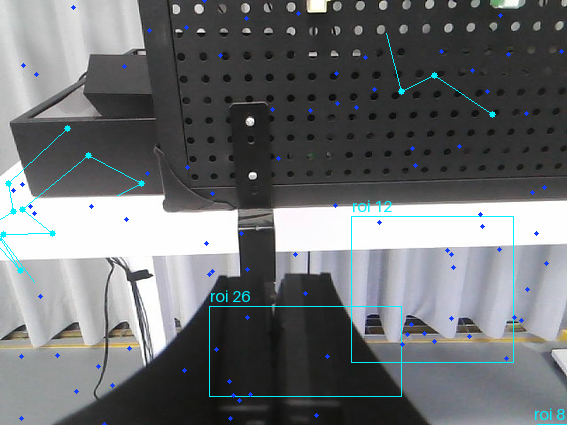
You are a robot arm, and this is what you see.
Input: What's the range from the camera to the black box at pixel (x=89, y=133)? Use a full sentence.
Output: Seen from the camera, the black box at pixel (x=89, y=133) lies at a depth of 14.8 inches.
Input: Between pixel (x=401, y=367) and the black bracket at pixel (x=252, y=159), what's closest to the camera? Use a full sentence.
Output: Between the black bracket at pixel (x=252, y=159) and pixel (x=401, y=367), the nearer to the camera turns out to be the black bracket at pixel (x=252, y=159).
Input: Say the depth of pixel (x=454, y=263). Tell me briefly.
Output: The distance from the camera to pixel (x=454, y=263) is 49.2 inches.
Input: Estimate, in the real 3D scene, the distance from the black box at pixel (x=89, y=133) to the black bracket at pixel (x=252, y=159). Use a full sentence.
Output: The black bracket at pixel (x=252, y=159) lies at a distance from the black box at pixel (x=89, y=133) of about 5.7 inches.
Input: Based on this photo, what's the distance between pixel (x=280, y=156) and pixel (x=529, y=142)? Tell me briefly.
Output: The distance separating pixel (x=280, y=156) and pixel (x=529, y=142) is roughly 8.0 inches.
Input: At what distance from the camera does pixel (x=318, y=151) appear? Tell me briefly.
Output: Pixel (x=318, y=151) sits 13.9 inches from the camera.
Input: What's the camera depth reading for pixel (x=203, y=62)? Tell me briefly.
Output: Pixel (x=203, y=62) has a depth from the camera of 12.6 inches.
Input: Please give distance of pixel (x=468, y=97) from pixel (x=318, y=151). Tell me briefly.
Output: From pixel (x=468, y=97) to pixel (x=318, y=151) it is 4.8 inches.
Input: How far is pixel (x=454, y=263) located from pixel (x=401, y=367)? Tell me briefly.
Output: The distance separating pixel (x=454, y=263) and pixel (x=401, y=367) is roughly 13.5 inches.
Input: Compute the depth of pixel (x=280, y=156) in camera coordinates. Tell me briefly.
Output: Pixel (x=280, y=156) appears at a camera distance of 14.0 inches.
